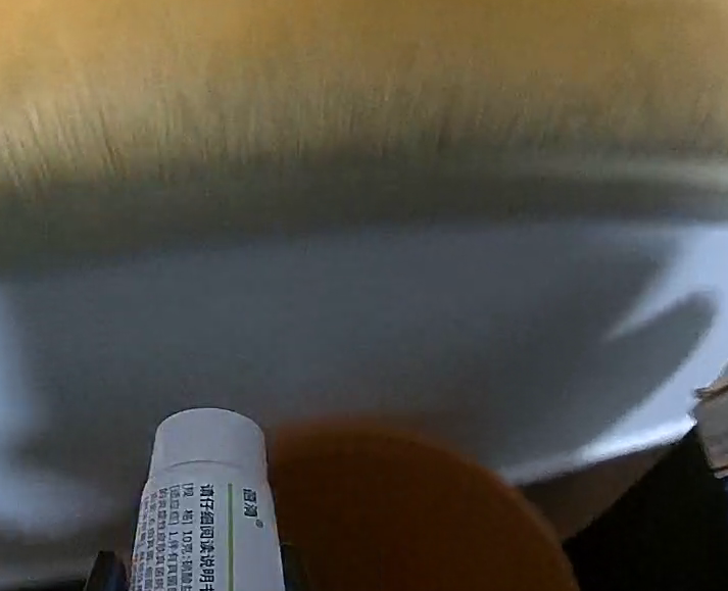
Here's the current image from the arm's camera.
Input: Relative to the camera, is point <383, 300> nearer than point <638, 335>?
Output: yes
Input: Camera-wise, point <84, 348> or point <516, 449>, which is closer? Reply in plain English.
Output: Point <84, 348> is closer to the camera.
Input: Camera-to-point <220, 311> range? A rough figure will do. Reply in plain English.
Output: I'd say 20 centimeters.
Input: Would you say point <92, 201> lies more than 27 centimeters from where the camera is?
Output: no
